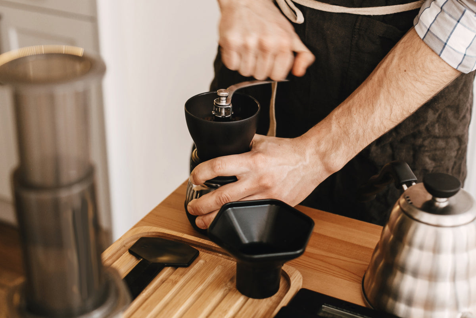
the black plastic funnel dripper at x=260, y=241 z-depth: 77.1 centimeters
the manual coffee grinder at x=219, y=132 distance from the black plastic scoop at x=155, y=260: 16.6 centimeters
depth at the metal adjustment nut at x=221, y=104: 82.2 centimeters
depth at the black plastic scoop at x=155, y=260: 80.2 centimeters
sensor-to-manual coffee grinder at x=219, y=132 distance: 80.7 centimeters
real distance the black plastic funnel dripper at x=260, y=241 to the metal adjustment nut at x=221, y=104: 17.0 centimeters
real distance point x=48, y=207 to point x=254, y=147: 38.5 centimeters
